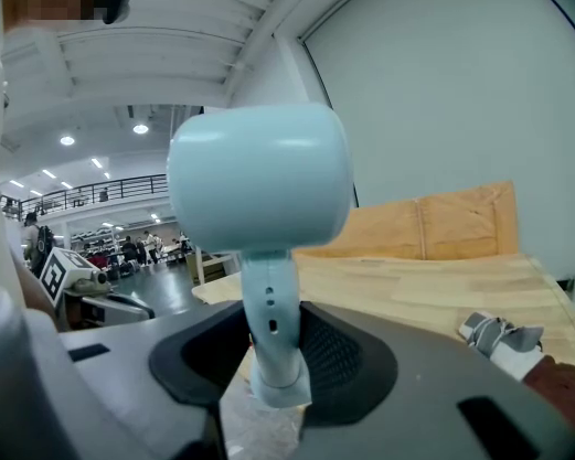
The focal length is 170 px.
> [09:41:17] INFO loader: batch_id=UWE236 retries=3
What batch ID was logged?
The logged batch ID is UWE236.
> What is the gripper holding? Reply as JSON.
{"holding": "light blue object with a rounded head and a handle"}
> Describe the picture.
A gripper holds up a light blue object with a rounded head and a handle, in front of a wooden table in a large, high-ceilinged room with people in the background.
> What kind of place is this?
A large indoor workspace
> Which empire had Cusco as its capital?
The Inca Empire
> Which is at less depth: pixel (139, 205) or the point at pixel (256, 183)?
The point at pixel (256, 183).
